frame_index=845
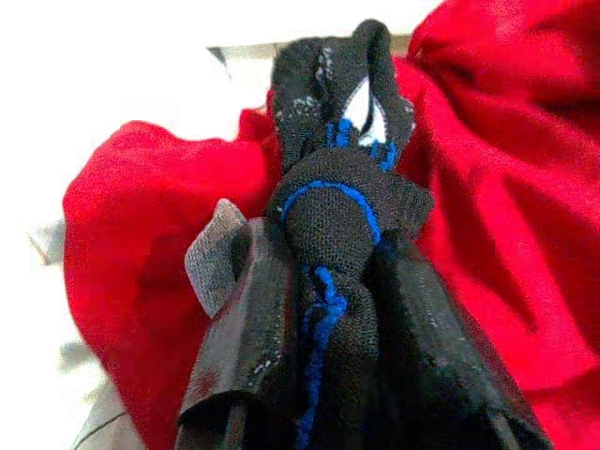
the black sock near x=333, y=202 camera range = 8.4 centimeters
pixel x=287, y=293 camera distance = 6.6 centimeters
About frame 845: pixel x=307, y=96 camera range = 10.6 centimeters
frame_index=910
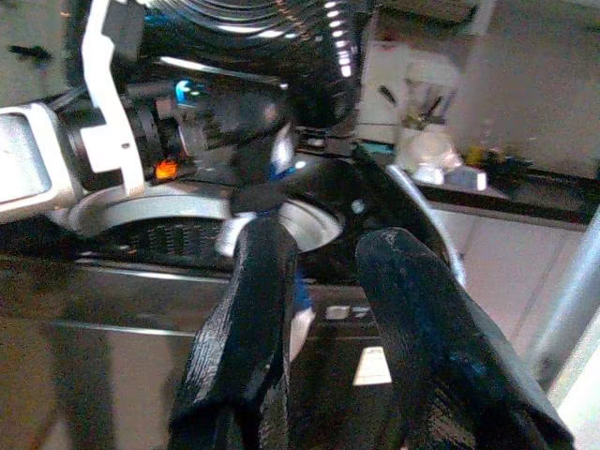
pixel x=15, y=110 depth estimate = 18.2 centimeters
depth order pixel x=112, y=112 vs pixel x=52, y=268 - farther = Pixel x=52, y=268
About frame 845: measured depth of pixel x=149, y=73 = 29.0 centimeters
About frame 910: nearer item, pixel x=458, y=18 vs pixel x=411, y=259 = Pixel x=411, y=259
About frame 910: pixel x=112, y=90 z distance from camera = 21.2 centimeters
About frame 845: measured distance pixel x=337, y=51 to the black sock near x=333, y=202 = 4.8 centimeters
